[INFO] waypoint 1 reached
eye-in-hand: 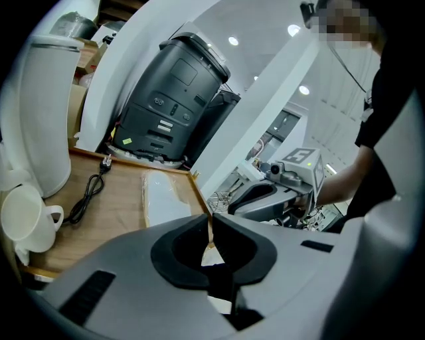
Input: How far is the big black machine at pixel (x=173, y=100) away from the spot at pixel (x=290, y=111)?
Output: ~708.1 centimeters
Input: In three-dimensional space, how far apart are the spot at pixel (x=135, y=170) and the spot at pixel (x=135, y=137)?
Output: ~48.8 centimeters
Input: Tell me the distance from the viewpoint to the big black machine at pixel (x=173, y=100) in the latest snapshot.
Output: ~57.2 centimeters
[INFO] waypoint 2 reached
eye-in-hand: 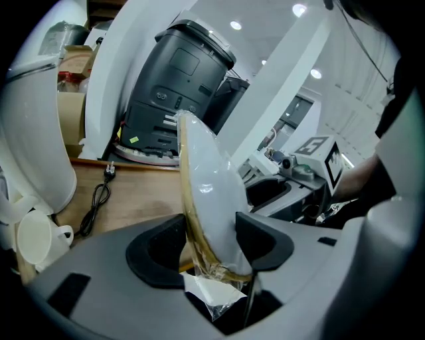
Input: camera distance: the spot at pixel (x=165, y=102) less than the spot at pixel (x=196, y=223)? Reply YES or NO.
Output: NO
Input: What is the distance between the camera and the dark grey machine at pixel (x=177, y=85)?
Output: ~49.4 centimeters
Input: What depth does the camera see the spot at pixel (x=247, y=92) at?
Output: ~59.2 centimeters
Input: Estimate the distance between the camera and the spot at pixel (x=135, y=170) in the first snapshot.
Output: ~26.2 centimeters
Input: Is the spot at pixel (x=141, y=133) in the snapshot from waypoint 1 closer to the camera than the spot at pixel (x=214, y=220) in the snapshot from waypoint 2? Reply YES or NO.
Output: NO
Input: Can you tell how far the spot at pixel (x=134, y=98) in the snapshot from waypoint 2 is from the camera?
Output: ~44.8 centimeters
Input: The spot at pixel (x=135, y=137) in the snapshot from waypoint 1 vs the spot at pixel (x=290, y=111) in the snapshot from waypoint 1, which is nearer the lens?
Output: the spot at pixel (x=135, y=137) in the snapshot from waypoint 1
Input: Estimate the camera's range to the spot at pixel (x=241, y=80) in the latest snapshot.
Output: ~77.1 centimeters
